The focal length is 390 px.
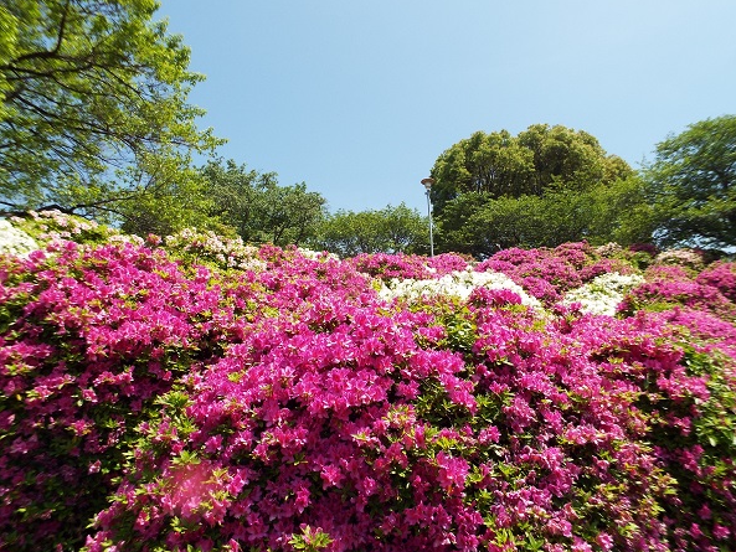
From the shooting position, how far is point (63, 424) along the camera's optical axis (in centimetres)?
257

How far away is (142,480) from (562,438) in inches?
92.8

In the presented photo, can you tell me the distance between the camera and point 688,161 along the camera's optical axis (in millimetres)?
14159

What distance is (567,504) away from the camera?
198 centimetres

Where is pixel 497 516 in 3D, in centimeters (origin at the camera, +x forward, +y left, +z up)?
(191, -62, -116)

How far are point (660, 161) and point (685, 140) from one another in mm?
1095

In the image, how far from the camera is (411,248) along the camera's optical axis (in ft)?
96.3

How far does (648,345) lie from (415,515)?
2.17 metres

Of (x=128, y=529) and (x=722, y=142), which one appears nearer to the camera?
(x=128, y=529)

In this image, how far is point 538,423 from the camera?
2349 millimetres

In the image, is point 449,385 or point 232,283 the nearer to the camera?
point 449,385

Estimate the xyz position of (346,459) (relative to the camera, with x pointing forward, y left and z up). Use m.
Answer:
(2.02, 0.11, -0.95)

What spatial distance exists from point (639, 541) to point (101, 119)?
14554mm

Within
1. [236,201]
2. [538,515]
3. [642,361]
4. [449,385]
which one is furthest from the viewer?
[236,201]

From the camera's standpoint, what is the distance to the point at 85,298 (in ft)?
9.80

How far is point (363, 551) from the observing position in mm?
1883

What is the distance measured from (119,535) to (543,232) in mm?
23509

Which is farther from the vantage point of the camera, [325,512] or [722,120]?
[722,120]

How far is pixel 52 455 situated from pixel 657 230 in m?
17.4

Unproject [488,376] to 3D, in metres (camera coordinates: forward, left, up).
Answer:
(2.52, -0.76, -0.64)

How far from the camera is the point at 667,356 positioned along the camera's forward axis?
2.86 metres

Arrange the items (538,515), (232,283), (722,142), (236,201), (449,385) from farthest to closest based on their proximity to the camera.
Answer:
1. (236,201)
2. (722,142)
3. (232,283)
4. (449,385)
5. (538,515)

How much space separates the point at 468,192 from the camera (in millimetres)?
28378
